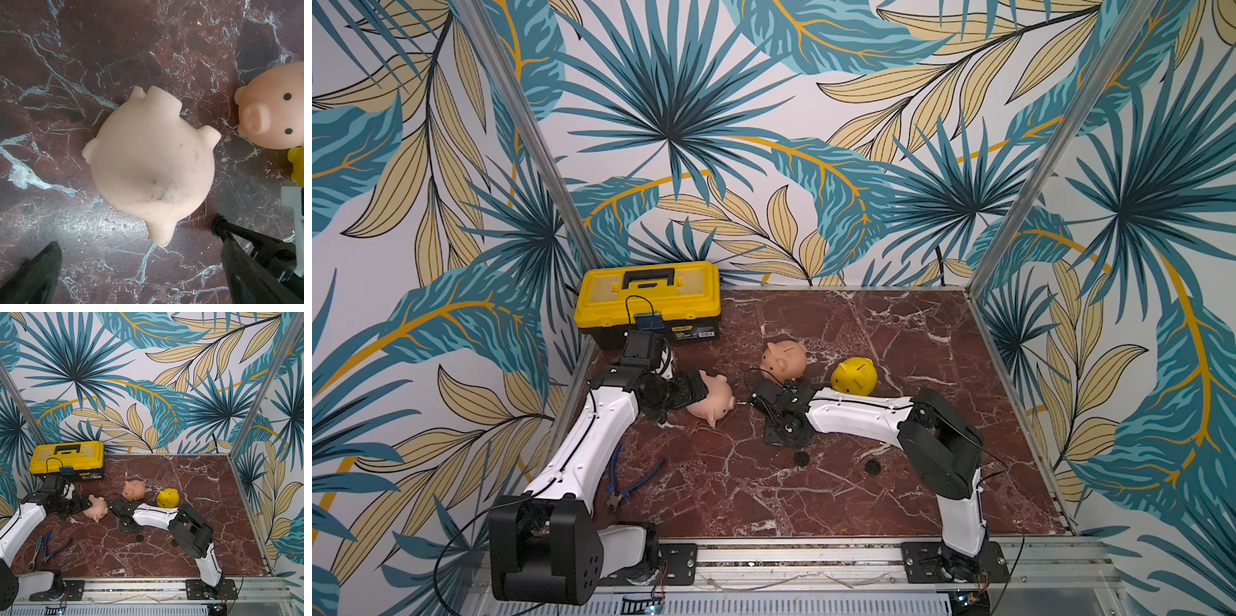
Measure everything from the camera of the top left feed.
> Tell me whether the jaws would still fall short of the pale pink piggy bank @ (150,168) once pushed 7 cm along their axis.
no
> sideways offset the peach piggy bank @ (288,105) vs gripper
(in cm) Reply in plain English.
It's 16.5 cm to the right.
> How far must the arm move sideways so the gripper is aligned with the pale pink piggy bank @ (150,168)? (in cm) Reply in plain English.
Probably 0.7 cm to the right.
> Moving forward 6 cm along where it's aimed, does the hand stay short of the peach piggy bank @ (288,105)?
yes
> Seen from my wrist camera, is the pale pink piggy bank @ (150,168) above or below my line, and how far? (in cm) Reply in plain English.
2.5 cm up in the wrist view.
